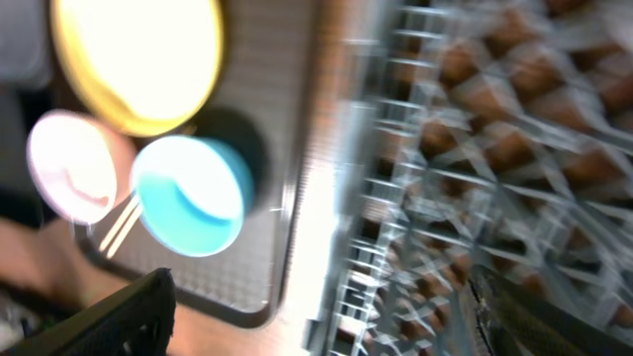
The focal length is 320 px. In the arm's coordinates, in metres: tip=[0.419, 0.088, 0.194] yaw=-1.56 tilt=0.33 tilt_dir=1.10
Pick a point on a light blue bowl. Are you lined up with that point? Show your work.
Light blue bowl: pixel (192, 178)
Going straight down, the gripper lands at: (382, 156)
Error right in the picture ~ -0.203 m
Error up in the picture ~ -0.040 m
Picture right, in the arm's axes = (cos(yaw), sin(yaw)) = (cos(-1.56), sin(-1.56)) = (0.011, -1.000)
Picture up, in the arm's axes = (-sin(yaw), cos(yaw)) = (1.000, 0.011)
Move = error right * picture right + error up * picture up = -0.203 * (0.011, -1.000) + (-0.040) * (1.000, 0.011) = (-0.042, 0.203) m
Target = tip + move = (0.419, 0.088) + (-0.042, 0.203) = (0.377, 0.291) m
Length of the move = sqrt((-0.042)**2 + 0.203**2) = 0.207 m
Lined up (within 0.02 m)? 0.207 >= 0.02, so no
